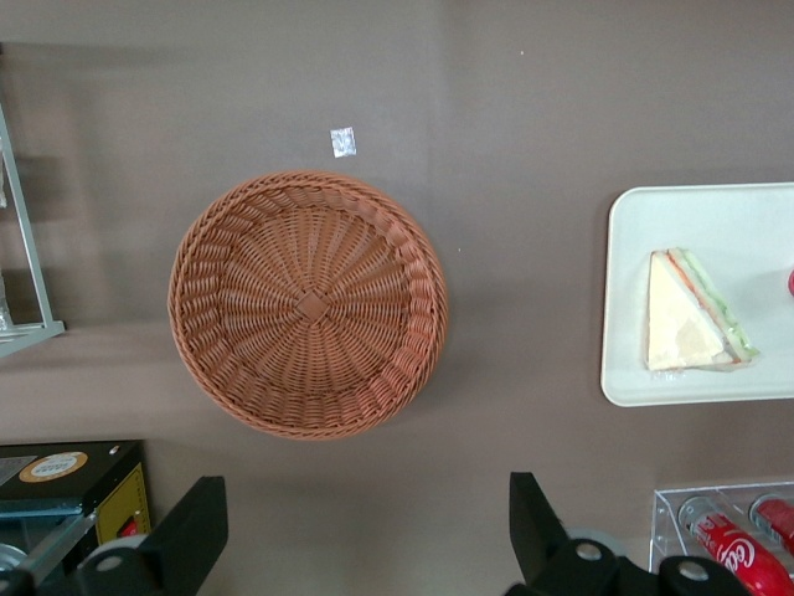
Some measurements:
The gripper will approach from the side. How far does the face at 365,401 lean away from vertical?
About 32°
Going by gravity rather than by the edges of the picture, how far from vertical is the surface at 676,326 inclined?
About 9°
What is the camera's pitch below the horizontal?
About 79°
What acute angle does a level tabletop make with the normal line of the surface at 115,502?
About 2°
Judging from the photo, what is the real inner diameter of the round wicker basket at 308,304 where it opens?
About 271 mm
